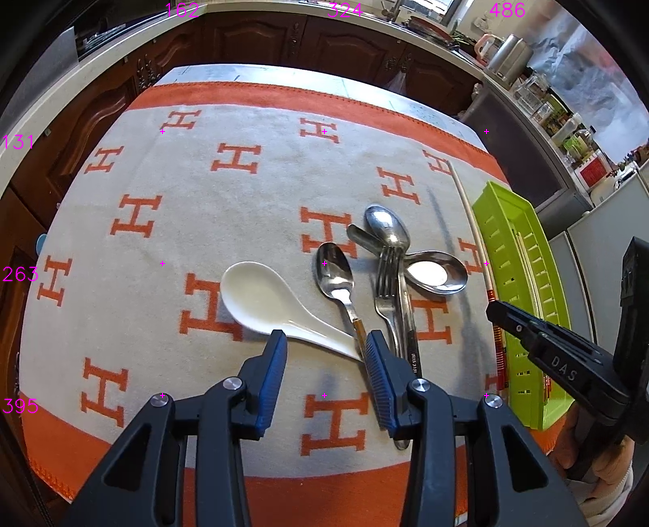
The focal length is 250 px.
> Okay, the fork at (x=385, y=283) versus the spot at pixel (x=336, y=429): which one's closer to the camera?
spot at pixel (x=336, y=429)
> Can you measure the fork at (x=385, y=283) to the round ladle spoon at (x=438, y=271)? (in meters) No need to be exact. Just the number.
0.06
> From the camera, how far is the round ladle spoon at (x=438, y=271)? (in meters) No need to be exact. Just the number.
0.21
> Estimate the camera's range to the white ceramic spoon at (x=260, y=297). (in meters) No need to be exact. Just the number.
0.16
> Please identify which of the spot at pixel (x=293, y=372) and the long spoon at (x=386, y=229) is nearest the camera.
spot at pixel (x=293, y=372)
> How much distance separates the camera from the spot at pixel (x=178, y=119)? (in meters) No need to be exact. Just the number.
0.23
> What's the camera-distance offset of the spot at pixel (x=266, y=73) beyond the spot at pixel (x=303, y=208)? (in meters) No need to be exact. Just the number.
0.11
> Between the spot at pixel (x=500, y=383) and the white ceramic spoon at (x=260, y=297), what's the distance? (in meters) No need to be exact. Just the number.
0.25
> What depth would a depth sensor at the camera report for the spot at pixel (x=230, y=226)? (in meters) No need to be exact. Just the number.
0.19
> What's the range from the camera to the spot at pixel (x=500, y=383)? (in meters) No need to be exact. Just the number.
0.19
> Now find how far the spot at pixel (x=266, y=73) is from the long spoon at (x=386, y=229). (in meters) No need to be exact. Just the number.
0.36
